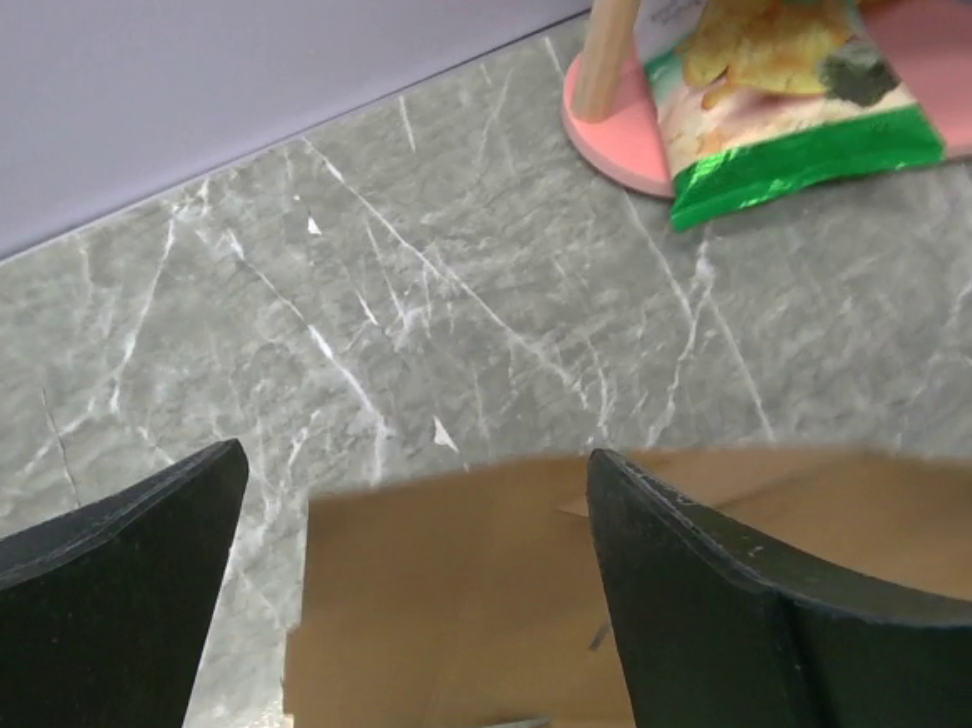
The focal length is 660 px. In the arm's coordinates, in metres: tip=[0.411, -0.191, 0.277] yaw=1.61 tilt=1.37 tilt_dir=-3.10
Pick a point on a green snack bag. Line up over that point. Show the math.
Green snack bag: pixel (777, 97)
Spot straight below the gripper: (435, 624)
Gap right in the picture ≈ 0.220 m
Gap up in the picture ≈ 0.311 m
Picture right, in the arm's axes = (cos(yaw), sin(yaw)) = (cos(1.61), sin(1.61)) = (-0.039, 0.999)
Picture up, in the arm's axes = (-sin(yaw), cos(yaw)) = (-0.999, -0.039)
Move = gap right · picture right + gap up · picture up = 0.220 · (-0.039, 0.999) + 0.311 · (-0.999, -0.039) = (-0.319, 0.208) m
Target = tip + move = (0.411, -0.191) + (-0.319, 0.208) = (0.092, 0.017) m
Length of the move = √((-0.319)² + 0.208²) = 0.381 m
Lined up before the move (within 0.02 m)? 0.381 ≥ 0.02, so no
